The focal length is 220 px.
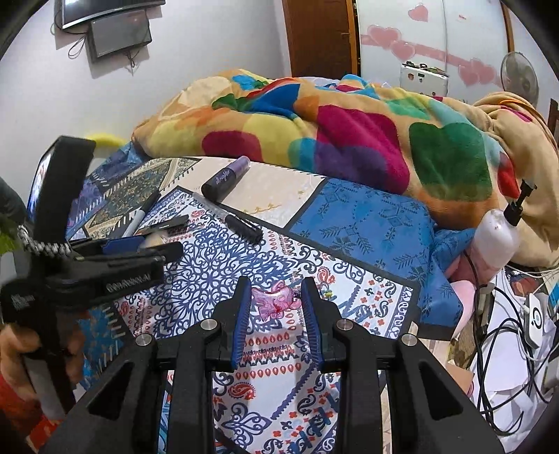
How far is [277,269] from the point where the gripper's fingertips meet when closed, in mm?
51

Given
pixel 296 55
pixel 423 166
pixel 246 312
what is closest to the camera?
pixel 246 312

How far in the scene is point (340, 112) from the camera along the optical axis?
30.2 cm

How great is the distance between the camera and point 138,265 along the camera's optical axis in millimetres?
114

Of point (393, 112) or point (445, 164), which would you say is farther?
point (393, 112)

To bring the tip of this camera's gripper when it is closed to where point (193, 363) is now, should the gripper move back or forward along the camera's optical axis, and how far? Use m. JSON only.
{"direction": "back", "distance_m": 0.074}

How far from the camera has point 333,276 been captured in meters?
0.167

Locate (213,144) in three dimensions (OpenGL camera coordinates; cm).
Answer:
(-11.6, 17.1, -39.0)

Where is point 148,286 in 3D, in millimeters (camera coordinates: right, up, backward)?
(-81, -36, -120)

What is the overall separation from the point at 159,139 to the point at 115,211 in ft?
0.873

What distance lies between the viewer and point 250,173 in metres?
0.291

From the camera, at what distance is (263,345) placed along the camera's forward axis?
13.6cm

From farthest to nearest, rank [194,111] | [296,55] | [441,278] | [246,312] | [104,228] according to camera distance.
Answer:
1. [296,55]
2. [194,111]
3. [104,228]
4. [441,278]
5. [246,312]

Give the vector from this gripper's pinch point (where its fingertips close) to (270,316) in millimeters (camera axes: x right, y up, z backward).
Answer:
(-2, -26, -22)

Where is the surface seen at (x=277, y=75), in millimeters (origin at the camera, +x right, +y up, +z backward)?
(63, 1919, -2152)

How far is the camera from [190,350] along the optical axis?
61 mm

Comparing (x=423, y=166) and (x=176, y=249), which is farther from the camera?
(x=423, y=166)

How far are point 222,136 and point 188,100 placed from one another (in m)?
0.329

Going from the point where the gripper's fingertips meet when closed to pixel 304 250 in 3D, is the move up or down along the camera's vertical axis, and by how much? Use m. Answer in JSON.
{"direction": "up", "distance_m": 0.020}

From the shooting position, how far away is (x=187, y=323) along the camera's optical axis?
0.153 meters

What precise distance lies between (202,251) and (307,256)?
4.00 inches

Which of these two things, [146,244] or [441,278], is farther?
[146,244]

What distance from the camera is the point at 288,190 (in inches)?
9.92

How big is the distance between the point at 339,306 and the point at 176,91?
1.650 m

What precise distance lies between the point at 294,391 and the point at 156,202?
29.4 cm

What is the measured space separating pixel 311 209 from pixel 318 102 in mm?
233

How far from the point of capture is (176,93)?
119.3cm
